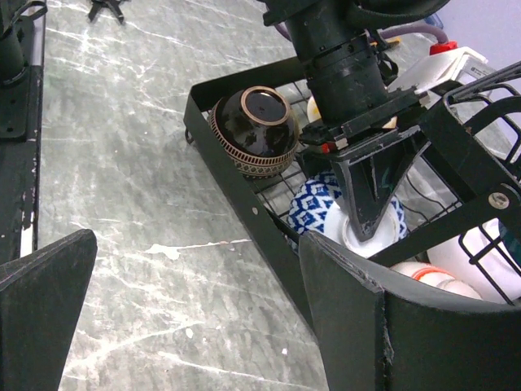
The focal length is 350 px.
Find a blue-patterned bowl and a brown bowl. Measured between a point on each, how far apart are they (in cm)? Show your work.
Blue-patterned bowl: at (317, 215), depth ~ 32.2 cm
Brown bowl: at (253, 122), depth ~ 36.0 cm
Offset in the image plane ~ 10.7 cm
Depth offset = 36.0 - 32.2 = 3.8 cm
Straight-line distance = sqrt(offset in the image plane**2 + depth offset**2) = sqrt(10.7**2 + 3.8**2) = 11.4 cm
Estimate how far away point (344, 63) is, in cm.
27.6
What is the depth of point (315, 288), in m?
0.126
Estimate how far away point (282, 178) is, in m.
0.431
